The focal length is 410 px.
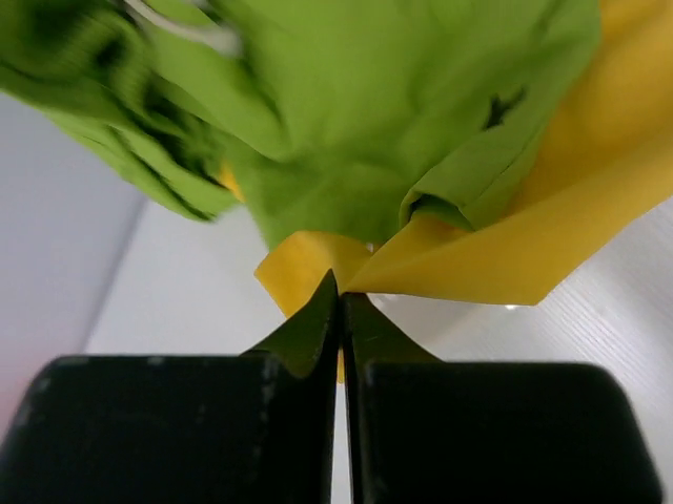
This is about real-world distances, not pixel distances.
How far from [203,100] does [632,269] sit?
31.5cm

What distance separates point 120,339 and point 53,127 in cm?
38.0

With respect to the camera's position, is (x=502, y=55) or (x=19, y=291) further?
(x=19, y=291)

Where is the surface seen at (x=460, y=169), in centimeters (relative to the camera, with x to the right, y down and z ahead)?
(6.2, -3.9, 20.5)

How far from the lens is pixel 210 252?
1.682 ft

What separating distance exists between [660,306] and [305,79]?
283 mm

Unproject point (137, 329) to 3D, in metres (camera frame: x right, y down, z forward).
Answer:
(-0.313, 0.131, 0.621)

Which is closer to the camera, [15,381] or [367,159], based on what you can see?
[367,159]

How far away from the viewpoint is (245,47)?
249 millimetres

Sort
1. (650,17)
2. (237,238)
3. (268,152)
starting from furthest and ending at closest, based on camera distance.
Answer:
1. (237,238)
2. (268,152)
3. (650,17)

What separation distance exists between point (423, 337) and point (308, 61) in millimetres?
247

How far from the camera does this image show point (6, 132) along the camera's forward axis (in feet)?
1.22

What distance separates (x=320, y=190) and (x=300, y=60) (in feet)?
0.27

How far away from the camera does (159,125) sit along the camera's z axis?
281mm

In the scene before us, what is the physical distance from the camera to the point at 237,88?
25.6 cm

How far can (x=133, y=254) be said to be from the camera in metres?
0.60

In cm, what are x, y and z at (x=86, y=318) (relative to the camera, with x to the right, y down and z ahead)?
(-40.5, 11.9, 64.0)

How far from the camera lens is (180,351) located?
56.6 centimetres

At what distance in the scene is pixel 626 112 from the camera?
0.22m

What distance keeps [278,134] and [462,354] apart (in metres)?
0.24

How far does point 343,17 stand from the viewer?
8.55 inches

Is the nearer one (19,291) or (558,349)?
(558,349)

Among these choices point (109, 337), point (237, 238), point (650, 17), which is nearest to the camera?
point (650, 17)
